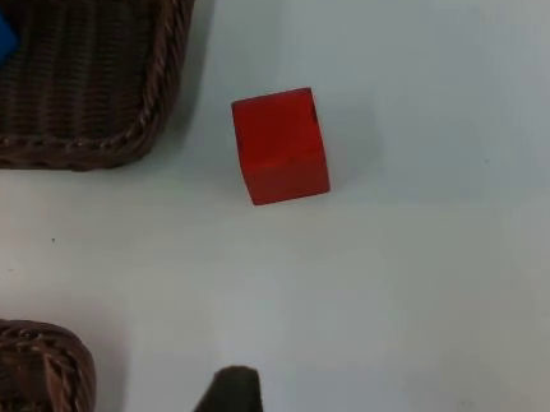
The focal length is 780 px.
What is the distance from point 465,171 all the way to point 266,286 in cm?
14.2

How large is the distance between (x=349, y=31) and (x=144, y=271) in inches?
8.51

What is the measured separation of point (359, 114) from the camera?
0.508 m

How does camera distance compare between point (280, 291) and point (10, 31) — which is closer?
point (280, 291)

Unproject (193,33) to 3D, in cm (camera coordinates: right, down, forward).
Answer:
(-5.8, -12.3, 55.6)

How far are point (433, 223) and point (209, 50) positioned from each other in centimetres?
20.2

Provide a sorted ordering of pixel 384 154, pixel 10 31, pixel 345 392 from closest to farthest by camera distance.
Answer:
pixel 345 392 → pixel 384 154 → pixel 10 31

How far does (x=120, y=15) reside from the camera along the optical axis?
1.808 feet

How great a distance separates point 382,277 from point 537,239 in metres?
0.094

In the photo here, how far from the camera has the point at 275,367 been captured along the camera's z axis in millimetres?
441

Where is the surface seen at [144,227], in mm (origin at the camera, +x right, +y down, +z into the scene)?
(-82, 14, 492)

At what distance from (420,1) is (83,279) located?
294 millimetres

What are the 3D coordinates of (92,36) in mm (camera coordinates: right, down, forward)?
(-126, -118, 546)

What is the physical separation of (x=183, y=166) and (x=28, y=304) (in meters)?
0.127

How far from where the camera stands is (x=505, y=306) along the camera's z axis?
43.9cm

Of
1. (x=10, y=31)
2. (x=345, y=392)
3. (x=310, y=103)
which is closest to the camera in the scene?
(x=345, y=392)

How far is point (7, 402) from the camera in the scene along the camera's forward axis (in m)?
0.440

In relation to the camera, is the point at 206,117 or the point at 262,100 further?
the point at 206,117

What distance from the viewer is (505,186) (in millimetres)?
471

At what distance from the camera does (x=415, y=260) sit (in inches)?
18.04

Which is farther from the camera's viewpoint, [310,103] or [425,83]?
[425,83]

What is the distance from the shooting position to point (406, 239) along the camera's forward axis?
46.5cm

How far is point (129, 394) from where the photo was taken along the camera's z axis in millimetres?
446
